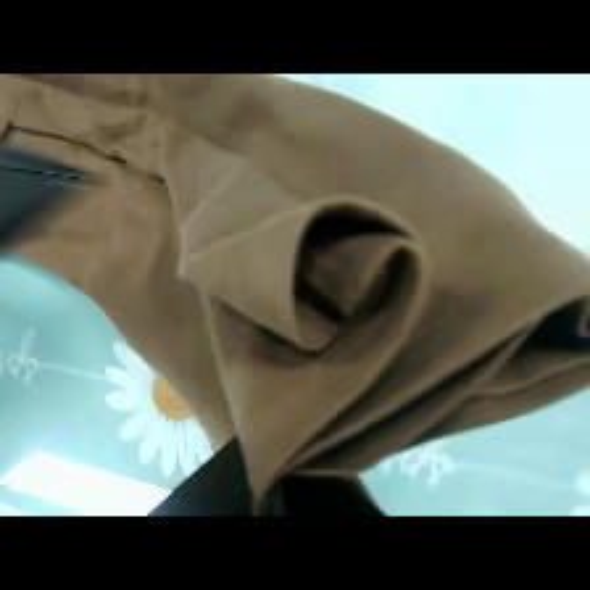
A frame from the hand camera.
> Please give distance of point (127, 433) from point (93, 420). Measure in cm. Round it.
3
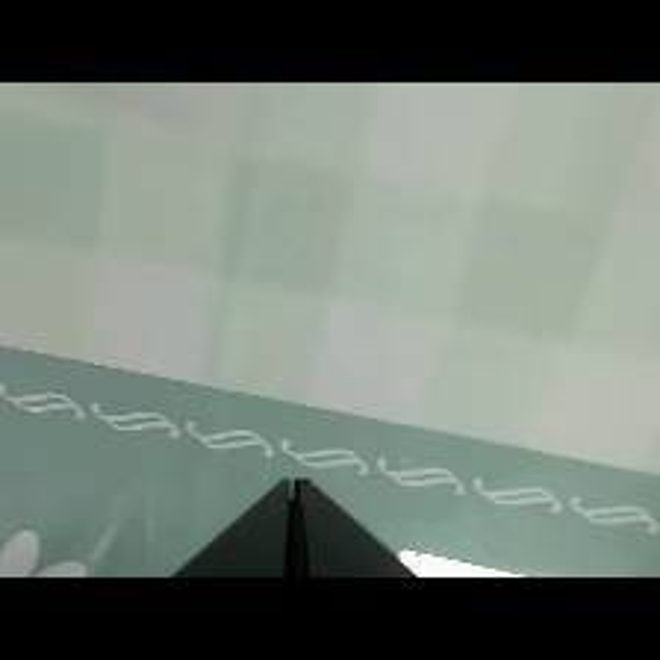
> Please give distance of point (363, 534) from point (534, 134). Measure in cm. Round it.
14
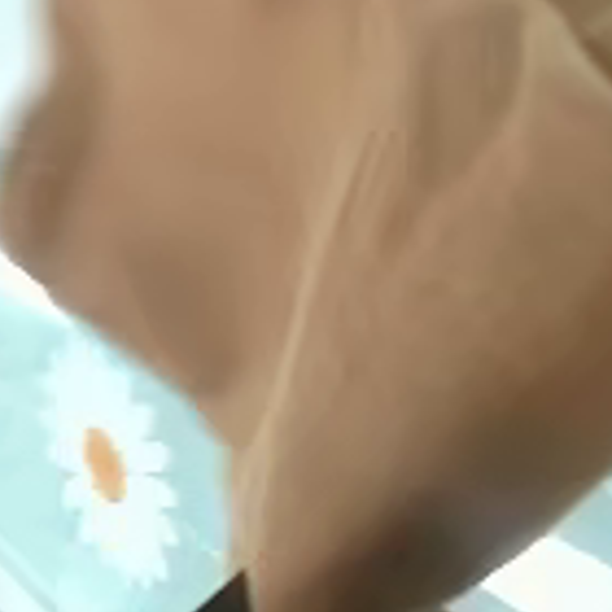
> Please give distance of point (15, 330) from point (513, 583). Measure in cm. Round it.
34
